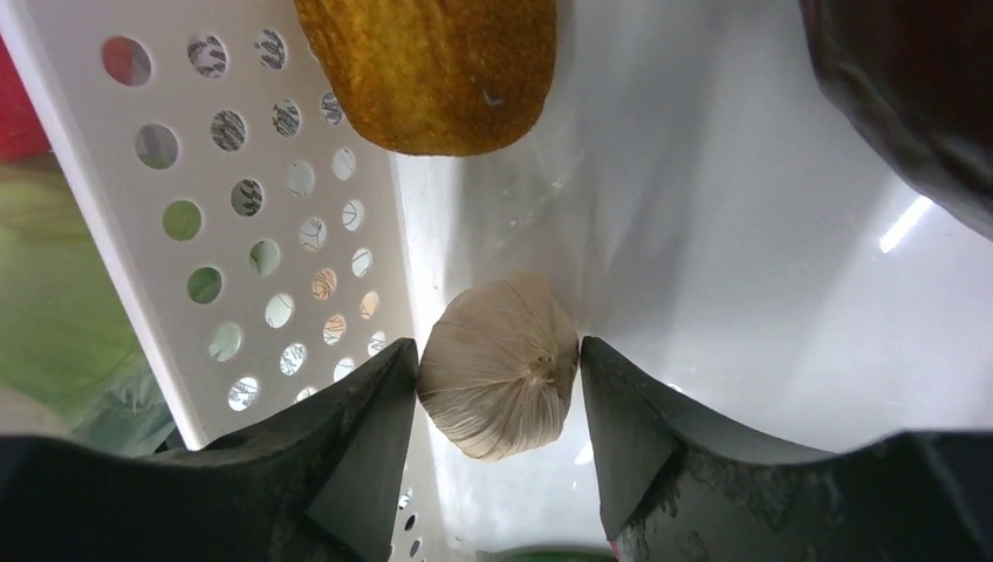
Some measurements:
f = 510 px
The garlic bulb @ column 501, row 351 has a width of 5 cm.
